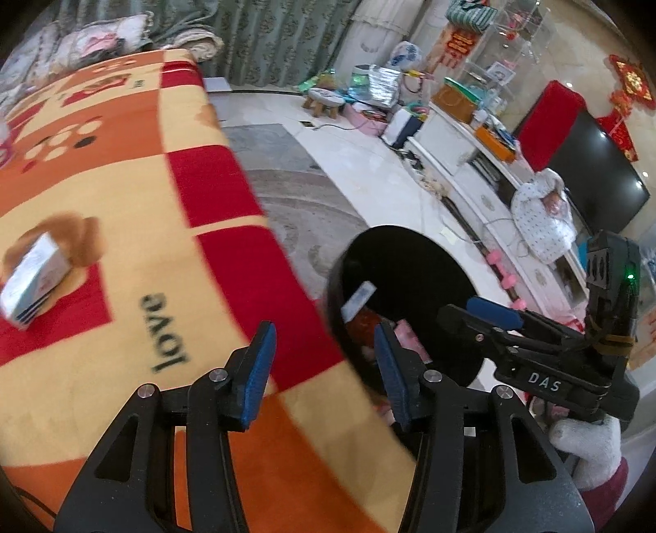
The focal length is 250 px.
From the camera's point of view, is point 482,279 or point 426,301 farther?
point 482,279

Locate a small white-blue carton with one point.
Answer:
[33,282]

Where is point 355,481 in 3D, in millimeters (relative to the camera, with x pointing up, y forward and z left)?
(-136, 117, -20)

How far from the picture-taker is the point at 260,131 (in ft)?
3.880

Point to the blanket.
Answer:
[102,197]

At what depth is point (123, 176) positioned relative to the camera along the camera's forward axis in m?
0.181

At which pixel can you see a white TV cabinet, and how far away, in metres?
(484, 189), 1.214 metres

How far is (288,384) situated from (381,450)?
81 millimetres

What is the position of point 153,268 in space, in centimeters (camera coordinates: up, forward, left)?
(-0.1, 15.2, 12.3)

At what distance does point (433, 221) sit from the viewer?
125.1cm

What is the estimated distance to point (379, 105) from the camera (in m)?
1.563

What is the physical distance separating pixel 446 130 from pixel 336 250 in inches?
44.34

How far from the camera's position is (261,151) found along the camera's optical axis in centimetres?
107.1

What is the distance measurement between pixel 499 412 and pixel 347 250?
195 mm

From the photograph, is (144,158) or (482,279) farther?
(482,279)

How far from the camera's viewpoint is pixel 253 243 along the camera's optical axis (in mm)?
194

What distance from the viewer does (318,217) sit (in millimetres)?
948

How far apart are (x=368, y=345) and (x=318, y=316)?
0.677 ft

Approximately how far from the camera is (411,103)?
149.7cm

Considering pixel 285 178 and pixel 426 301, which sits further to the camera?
pixel 285 178
